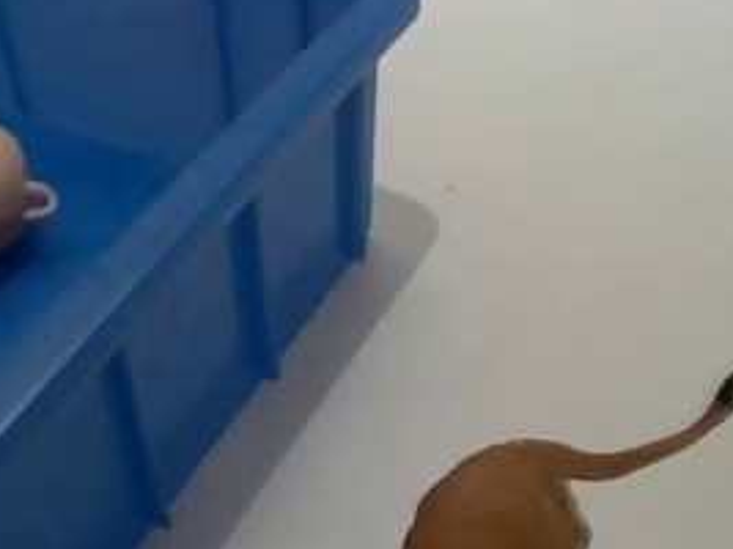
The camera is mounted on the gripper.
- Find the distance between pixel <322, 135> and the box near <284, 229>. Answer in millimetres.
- 22 millimetres
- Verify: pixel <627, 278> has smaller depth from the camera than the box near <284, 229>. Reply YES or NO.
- NO
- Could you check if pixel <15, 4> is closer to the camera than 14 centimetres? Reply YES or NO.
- NO
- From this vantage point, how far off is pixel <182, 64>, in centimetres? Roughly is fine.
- 29 centimetres
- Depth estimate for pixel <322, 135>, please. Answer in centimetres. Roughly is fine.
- 24 centimetres
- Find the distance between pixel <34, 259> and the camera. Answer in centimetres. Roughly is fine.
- 28 centimetres
